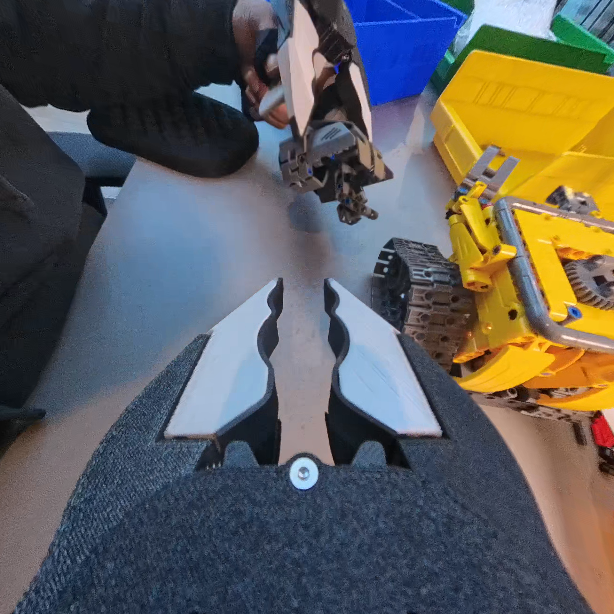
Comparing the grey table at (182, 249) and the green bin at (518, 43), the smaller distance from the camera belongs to the grey table.
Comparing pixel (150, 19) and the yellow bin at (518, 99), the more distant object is the yellow bin at (518, 99).
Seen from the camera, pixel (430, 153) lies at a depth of 387 millimetres.
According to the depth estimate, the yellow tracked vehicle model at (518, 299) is 125 millimetres from the camera.
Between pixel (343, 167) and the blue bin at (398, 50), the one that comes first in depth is pixel (343, 167).
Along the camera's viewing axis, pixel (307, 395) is 194 millimetres out.
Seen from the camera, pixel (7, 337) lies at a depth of 153 millimetres.
